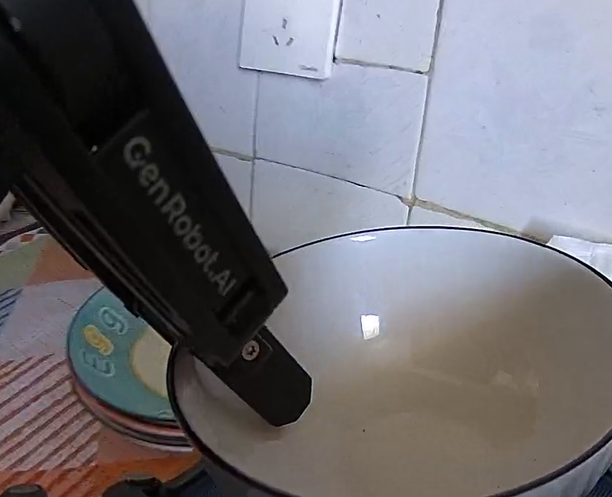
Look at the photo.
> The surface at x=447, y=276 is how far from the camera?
0.160 meters
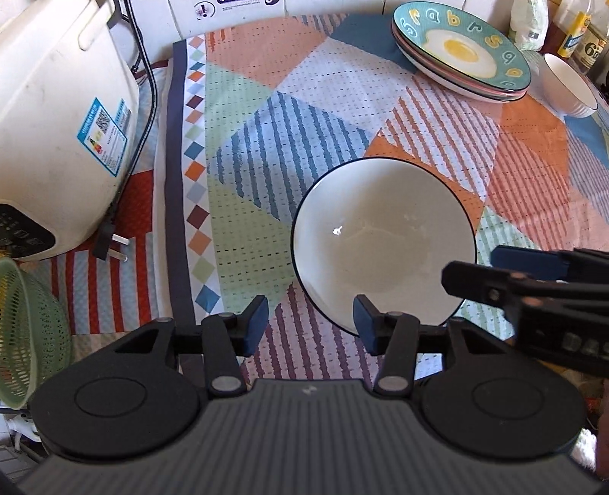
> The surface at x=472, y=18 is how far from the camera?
0.282 meters
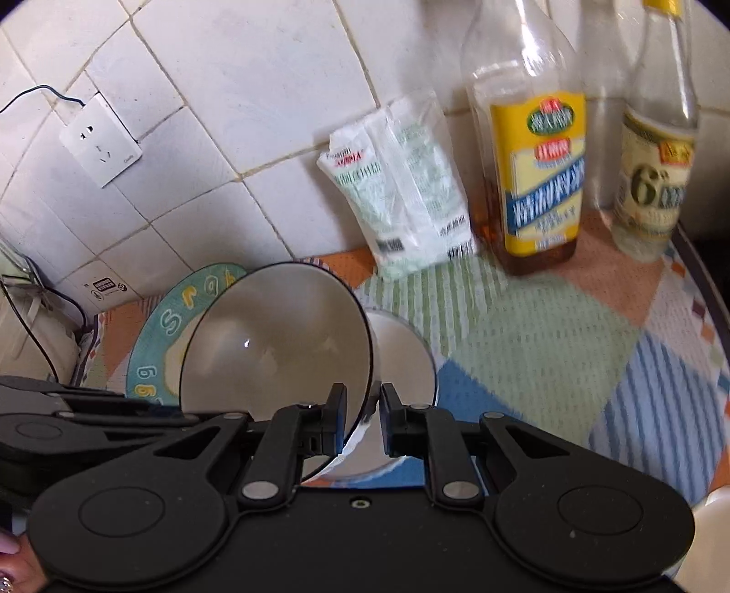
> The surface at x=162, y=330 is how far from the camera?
0.374 meters
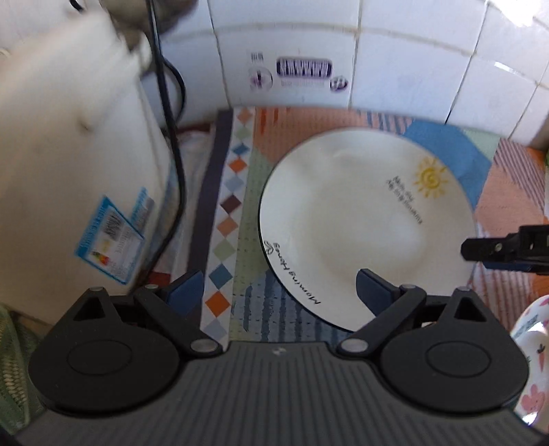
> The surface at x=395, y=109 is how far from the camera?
0.292 meters
